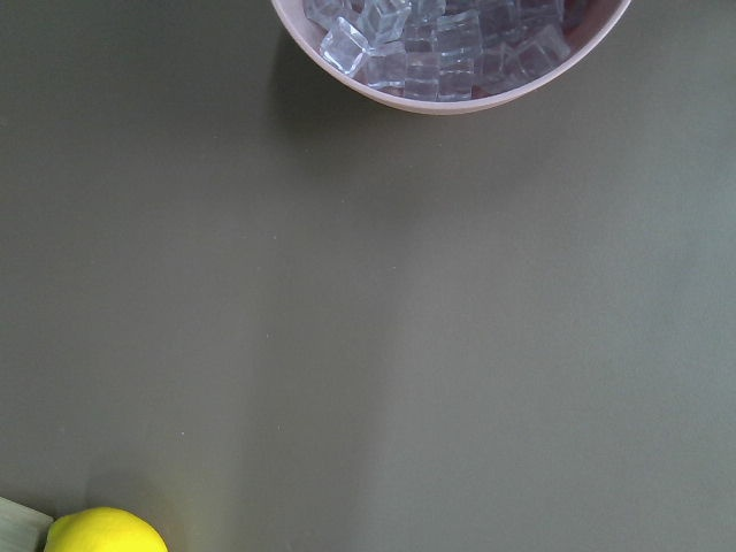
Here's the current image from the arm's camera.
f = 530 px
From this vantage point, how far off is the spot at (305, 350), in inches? I'd say 14.7 inches.
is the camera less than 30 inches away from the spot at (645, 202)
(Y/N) Y.
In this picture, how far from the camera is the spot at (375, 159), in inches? 14.4 inches.
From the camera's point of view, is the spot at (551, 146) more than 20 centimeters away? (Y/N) Y.
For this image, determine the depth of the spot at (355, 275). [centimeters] Depth: 36.9 centimeters.
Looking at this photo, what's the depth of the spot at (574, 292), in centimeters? Maybe 35.3 centimeters.
